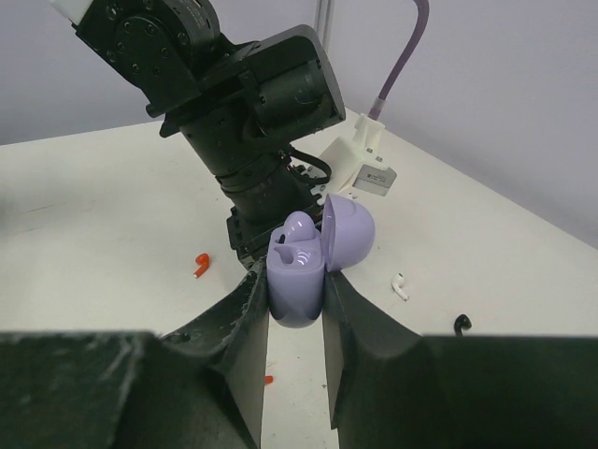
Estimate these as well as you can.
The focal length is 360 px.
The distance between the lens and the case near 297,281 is 11.9 cm.
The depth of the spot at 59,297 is 36.4 cm.
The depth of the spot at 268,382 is 31.8 cm.
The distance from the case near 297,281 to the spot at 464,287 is 37.7 cm.
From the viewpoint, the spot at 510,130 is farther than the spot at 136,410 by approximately 56.0 cm.
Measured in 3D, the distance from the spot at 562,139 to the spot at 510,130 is 7.9 cm.
